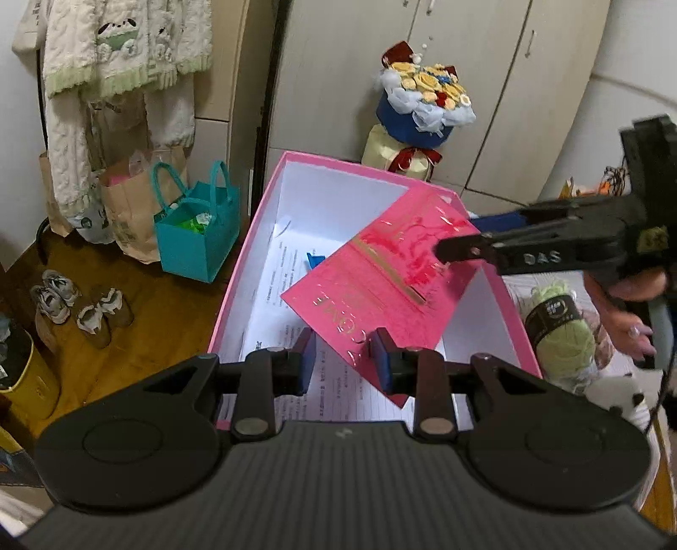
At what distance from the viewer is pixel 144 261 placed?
917 millimetres

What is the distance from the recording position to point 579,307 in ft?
1.419

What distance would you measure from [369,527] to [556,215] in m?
0.248

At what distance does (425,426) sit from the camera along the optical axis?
0.058 metres

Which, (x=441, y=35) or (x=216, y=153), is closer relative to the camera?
(x=441, y=35)

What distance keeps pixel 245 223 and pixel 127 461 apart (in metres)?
1.295

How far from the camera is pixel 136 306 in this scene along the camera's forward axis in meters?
0.975

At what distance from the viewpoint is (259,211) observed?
0.749 feet

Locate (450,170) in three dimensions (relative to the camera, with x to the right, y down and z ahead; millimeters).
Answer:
(375, -312, 1020)

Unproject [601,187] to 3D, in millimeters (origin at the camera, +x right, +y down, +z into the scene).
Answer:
(746, -210, 659)

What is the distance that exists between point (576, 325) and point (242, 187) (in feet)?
4.067

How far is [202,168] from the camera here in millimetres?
1101

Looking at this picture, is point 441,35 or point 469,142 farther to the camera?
point 469,142

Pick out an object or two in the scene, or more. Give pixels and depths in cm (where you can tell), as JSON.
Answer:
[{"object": "bouquet", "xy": [423, 105], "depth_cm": 62.7}, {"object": "teal tote", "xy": [195, 237], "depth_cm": 79.8}, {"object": "flat pink paper bag", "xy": [380, 288], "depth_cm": 18.7}, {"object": "green yarn skein", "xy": [558, 334], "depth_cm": 28.7}, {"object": "white plush toy", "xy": [614, 393]}, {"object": "open pink box", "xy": [253, 237]}]

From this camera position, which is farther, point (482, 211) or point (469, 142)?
point (482, 211)

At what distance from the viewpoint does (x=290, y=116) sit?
2.928ft

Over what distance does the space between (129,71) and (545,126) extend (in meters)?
1.286

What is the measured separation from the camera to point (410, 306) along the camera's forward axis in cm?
18.7
